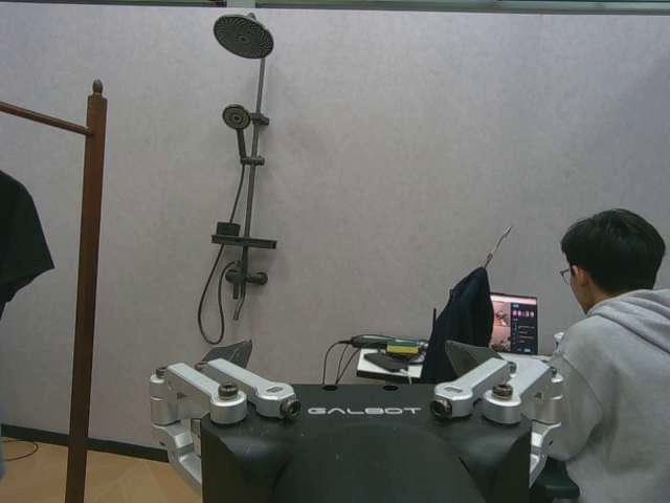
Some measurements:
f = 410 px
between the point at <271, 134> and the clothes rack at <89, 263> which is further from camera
point at <271, 134>

